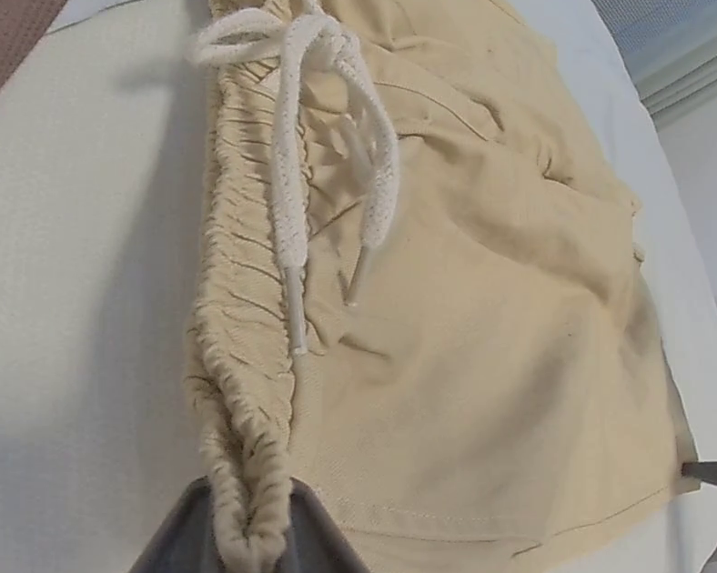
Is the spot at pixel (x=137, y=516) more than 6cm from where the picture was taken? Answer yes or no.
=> Yes.
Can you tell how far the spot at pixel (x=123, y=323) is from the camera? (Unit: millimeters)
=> About 114mm.
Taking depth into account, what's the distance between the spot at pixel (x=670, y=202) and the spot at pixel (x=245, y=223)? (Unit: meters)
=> About 0.978m.
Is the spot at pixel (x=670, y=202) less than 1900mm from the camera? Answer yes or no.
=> Yes.
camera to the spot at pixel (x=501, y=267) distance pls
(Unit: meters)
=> About 0.226m.
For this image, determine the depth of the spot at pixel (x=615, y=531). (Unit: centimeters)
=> About 26.6cm.
